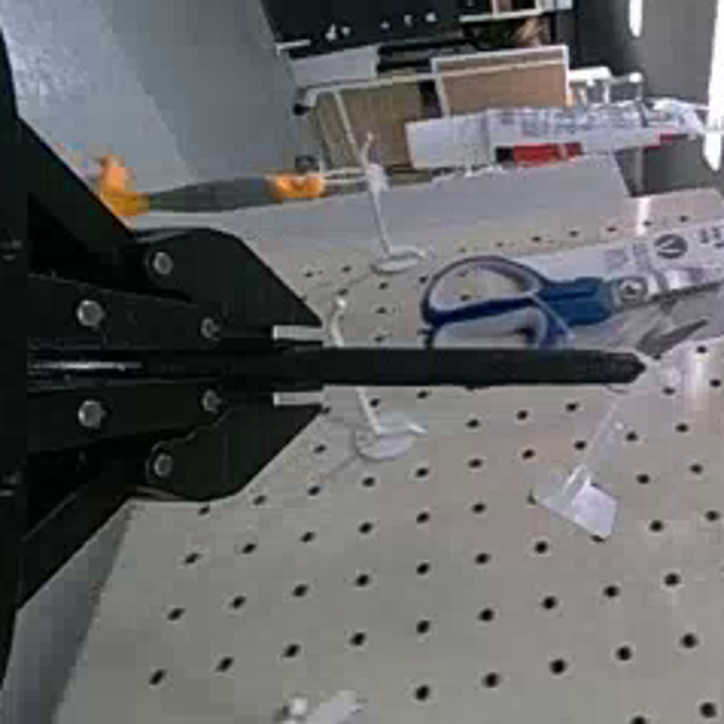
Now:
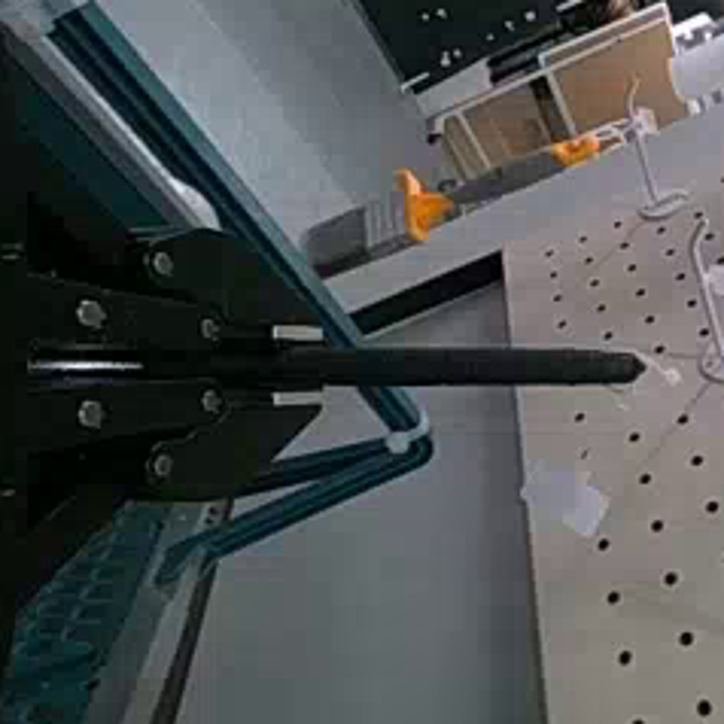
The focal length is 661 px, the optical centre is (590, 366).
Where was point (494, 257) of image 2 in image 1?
hidden
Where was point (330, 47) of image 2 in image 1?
out of view
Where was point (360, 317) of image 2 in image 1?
hidden
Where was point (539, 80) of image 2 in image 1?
[428, 83]
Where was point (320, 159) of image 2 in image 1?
[152, 97]
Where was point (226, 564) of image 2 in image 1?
out of view
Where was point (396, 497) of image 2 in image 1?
out of view
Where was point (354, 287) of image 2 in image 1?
hidden
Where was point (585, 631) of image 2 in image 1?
[111, 713]
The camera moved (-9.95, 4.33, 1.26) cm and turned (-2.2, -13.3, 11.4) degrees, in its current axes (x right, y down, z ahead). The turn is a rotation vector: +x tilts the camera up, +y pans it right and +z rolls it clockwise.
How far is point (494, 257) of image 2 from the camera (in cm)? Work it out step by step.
Same point in image 1: hidden, so can't triangulate
Depth by eye ≈ 55.7 cm
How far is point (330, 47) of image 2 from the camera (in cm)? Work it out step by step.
Same point in image 1: out of view, so can't triangulate
Depth by eye ≈ 373.8 cm
